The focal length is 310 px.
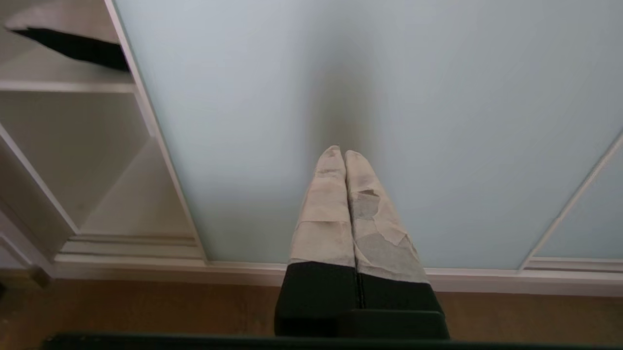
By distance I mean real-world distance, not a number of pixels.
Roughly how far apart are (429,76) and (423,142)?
0.125 meters

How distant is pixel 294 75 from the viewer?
0.497 metres

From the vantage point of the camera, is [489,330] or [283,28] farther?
[489,330]

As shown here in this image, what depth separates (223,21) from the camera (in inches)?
17.74

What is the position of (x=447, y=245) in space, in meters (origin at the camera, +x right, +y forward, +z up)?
(0.322, 0.748, -0.167)

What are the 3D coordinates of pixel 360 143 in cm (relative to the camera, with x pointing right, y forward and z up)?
(8.6, 57.3, 5.9)

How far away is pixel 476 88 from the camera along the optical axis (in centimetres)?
50.0

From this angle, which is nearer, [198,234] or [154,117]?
[154,117]

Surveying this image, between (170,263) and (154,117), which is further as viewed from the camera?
(170,263)

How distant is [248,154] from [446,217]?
0.445 metres

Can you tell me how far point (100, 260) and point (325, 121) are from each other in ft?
2.347

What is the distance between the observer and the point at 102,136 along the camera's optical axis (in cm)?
95.1

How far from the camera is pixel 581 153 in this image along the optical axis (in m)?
0.571

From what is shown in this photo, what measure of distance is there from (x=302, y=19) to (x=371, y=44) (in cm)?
10.7

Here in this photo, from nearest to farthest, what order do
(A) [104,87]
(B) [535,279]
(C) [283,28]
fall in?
(C) [283,28] < (A) [104,87] < (B) [535,279]

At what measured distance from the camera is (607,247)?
73.7 centimetres

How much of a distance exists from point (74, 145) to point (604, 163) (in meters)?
1.228

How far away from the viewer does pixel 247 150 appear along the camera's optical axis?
593 mm

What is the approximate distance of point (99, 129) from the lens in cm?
93.9

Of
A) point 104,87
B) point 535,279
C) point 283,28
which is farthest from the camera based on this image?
point 535,279

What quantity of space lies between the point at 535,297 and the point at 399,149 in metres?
0.636

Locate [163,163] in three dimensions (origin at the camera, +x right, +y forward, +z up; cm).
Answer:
(-52.3, 109.0, 4.6)

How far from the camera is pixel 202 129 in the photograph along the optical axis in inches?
22.29
